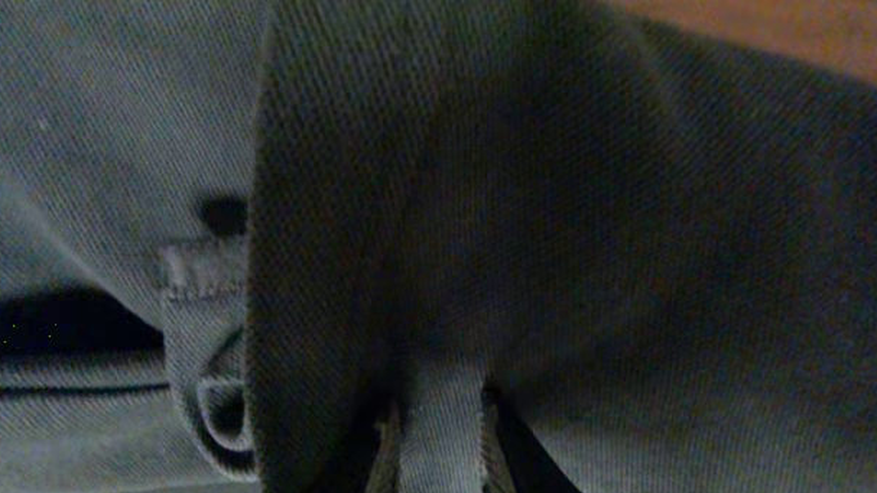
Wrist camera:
[request] If the end effector wanted to touch the black garment at pixel (558, 275), how should it shift along each of its own axes? Answer in a sentence.
[reply] I'd say 2.5 cm to the right, 2.8 cm up and 1.3 cm forward.
